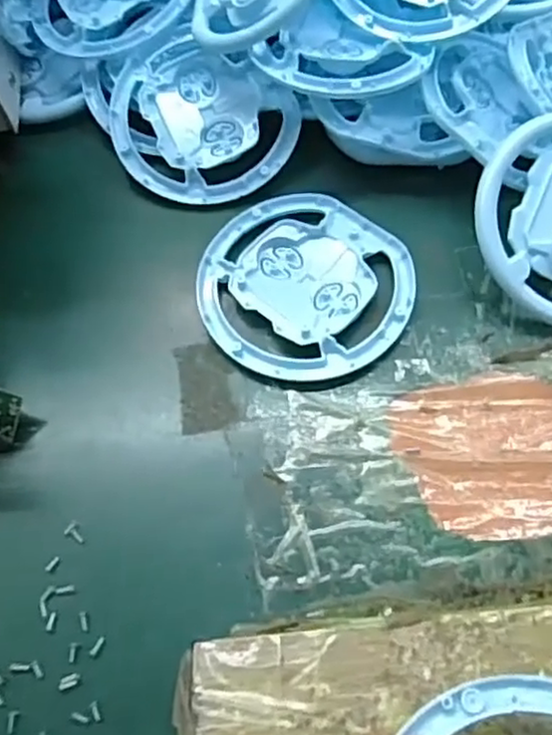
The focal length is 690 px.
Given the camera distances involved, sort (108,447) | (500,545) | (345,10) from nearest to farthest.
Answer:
1. (500,545)
2. (108,447)
3. (345,10)

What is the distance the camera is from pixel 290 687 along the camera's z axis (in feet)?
0.818

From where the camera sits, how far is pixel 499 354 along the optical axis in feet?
1.052

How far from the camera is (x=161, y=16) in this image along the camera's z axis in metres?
0.375

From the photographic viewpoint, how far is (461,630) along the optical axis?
25.3cm

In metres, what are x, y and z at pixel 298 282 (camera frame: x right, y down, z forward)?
(0.011, -0.043, 0.344)

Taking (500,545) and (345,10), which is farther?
(345,10)

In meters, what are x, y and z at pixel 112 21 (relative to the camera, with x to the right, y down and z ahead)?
(-0.093, -0.197, 0.379)

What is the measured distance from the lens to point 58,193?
38.7 centimetres

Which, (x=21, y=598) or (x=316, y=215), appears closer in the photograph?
(x=21, y=598)

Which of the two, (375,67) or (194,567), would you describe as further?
(375,67)

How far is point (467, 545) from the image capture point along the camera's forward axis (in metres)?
0.288

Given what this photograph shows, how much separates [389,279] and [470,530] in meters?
0.123

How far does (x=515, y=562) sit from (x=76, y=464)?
18.8 cm

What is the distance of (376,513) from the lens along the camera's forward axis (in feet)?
0.968

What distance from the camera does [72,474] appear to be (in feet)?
1.021

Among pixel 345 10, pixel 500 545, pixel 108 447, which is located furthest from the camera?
pixel 345 10

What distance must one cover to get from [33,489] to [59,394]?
4.5cm

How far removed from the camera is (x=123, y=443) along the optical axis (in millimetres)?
316

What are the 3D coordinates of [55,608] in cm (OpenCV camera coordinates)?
(-8.6, 9.3, 28.8)

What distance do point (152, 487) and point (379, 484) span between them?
0.096 m

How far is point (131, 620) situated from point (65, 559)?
3.8 centimetres

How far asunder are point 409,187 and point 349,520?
0.599ft
